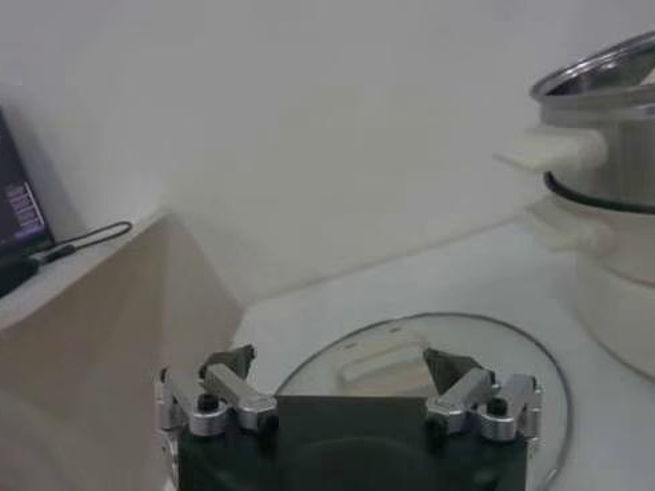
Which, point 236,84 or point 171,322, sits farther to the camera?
point 171,322

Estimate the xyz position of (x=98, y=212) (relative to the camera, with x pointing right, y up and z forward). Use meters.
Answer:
(-0.372, 0.053, 0.706)

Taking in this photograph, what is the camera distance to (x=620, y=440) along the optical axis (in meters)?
0.290

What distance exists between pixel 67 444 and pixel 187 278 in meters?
0.461

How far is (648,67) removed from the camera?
0.398 metres

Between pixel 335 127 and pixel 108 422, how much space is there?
2.277 ft

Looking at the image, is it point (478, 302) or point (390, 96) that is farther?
point (390, 96)

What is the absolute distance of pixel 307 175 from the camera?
2.155 feet

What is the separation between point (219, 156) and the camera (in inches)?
26.00

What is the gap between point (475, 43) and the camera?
579 millimetres

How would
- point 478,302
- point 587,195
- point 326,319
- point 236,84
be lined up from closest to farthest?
point 587,195, point 478,302, point 326,319, point 236,84

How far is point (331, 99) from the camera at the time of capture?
620mm

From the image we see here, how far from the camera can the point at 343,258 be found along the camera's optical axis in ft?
2.270

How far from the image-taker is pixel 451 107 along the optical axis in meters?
0.608

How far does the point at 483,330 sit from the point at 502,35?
0.385 metres

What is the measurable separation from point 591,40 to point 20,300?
28.45 inches

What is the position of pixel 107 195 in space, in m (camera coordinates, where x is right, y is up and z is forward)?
(-0.352, 0.080, 0.696)

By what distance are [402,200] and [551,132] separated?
0.355 m

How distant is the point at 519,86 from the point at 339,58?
244 mm

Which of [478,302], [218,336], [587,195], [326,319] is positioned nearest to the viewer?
[587,195]

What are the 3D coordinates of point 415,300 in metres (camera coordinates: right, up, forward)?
(0.109, -0.069, 0.547)

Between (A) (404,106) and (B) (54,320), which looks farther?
(B) (54,320)

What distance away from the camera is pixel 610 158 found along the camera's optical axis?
26.9cm
